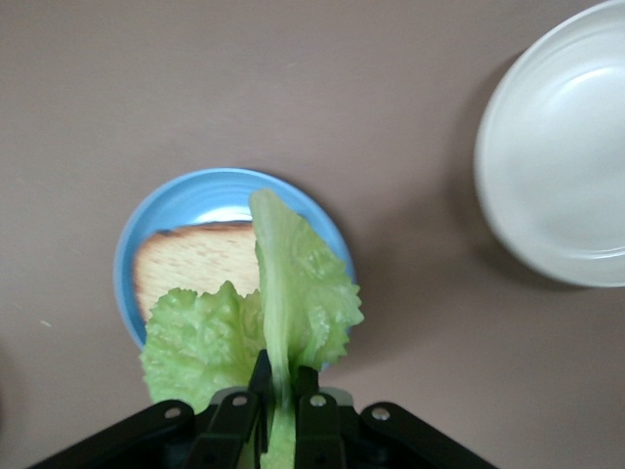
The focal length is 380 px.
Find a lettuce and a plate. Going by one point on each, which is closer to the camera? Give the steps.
Lettuce: at (207, 337), depth: about 16.5 cm
Plate: at (550, 146), depth: about 28.8 cm
Depths: 16.5 < 28.8
Answer: lettuce
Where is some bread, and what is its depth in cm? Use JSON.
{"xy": [196, 258], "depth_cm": 30.4}
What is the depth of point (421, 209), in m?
0.311
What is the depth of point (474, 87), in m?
0.289
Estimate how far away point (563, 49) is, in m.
0.267
